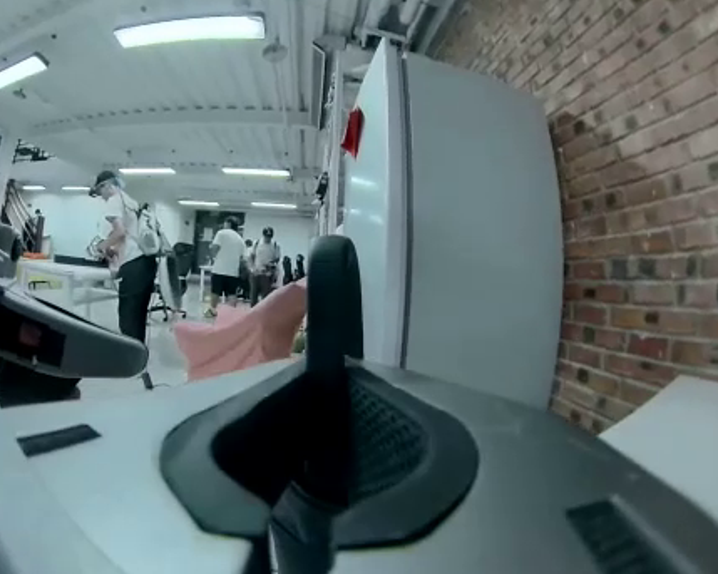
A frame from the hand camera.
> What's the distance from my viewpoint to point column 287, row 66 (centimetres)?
181.8 centimetres
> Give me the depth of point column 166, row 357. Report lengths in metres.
2.025 metres
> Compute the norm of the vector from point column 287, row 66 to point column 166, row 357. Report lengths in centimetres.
309.6 centimetres
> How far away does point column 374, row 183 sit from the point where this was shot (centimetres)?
56.0 centimetres
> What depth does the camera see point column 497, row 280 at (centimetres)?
56.3 centimetres
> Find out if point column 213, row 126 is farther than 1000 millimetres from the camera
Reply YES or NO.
YES
